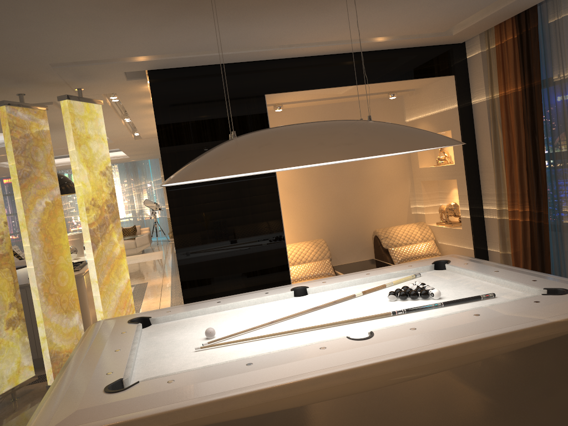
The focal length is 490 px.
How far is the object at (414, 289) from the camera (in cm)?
284.7
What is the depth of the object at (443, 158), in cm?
549.8
